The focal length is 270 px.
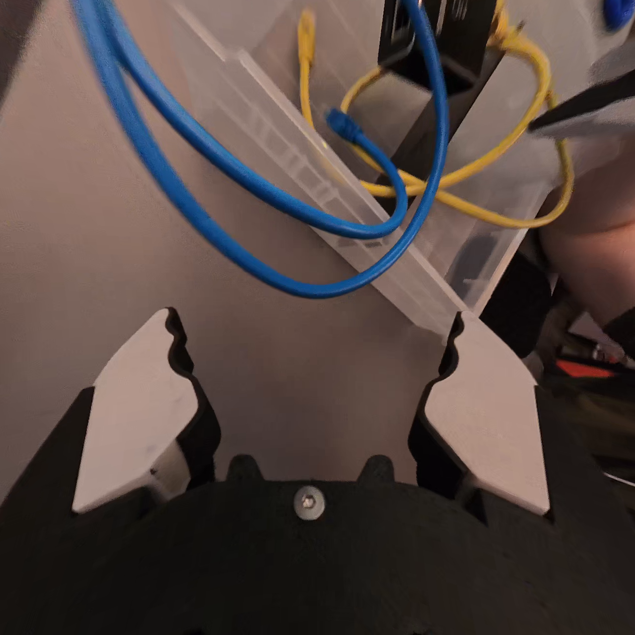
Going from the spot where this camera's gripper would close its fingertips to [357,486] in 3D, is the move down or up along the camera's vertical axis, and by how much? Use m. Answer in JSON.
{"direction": "down", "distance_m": 0.042}

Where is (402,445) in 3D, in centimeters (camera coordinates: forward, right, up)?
(31.1, 9.9, -14.9)

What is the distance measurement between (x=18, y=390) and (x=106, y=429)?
16.1cm

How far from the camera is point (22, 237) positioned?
0.154 metres

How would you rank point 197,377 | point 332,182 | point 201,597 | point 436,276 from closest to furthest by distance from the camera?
point 201,597 < point 332,182 < point 436,276 < point 197,377

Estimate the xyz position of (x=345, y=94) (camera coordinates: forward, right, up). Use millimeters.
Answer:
(223, 24, 187)

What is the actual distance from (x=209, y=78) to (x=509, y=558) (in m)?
0.190

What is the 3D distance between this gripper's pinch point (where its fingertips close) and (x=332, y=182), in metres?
0.061

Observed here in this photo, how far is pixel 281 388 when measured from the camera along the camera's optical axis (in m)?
0.237

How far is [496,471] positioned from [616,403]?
498mm

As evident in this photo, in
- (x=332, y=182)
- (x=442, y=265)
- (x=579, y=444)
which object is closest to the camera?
(x=579, y=444)

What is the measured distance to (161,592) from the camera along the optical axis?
0.132 ft

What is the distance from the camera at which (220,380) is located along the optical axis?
0.213 meters

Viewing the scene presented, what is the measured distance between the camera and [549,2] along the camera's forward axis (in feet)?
0.560

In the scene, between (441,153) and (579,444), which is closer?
(579,444)

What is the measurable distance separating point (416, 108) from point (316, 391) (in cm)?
28.5

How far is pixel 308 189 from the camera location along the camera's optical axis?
162mm

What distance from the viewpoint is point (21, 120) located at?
147mm

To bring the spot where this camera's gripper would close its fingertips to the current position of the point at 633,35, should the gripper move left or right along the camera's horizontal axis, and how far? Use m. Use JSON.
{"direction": "right", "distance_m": 1.954}

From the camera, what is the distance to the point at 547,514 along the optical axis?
0.052 metres

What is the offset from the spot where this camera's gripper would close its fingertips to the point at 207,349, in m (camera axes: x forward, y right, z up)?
(0.062, -0.084, -0.034)

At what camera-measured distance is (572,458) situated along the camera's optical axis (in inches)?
2.39

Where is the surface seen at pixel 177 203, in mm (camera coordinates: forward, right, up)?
(76, -40, 32)

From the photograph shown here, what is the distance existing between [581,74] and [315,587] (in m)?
0.330

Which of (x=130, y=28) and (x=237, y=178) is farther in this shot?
(x=130, y=28)

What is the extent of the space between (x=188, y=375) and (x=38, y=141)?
0.180 m
